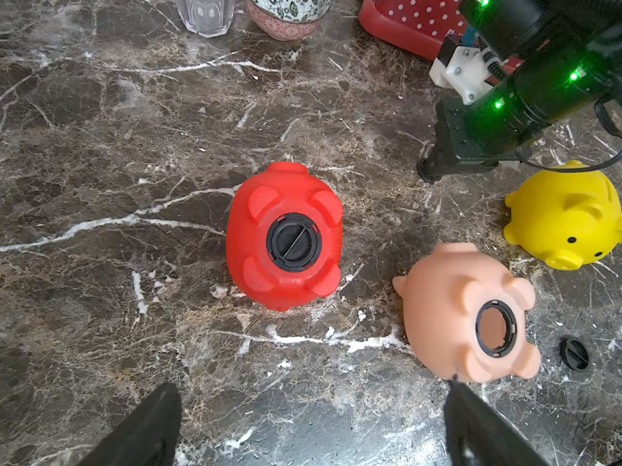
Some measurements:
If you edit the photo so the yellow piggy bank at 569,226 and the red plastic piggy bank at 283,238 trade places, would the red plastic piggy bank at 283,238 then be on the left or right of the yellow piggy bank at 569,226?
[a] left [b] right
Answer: [b]
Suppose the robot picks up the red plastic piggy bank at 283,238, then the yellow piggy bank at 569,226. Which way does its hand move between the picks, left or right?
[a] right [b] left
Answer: [a]
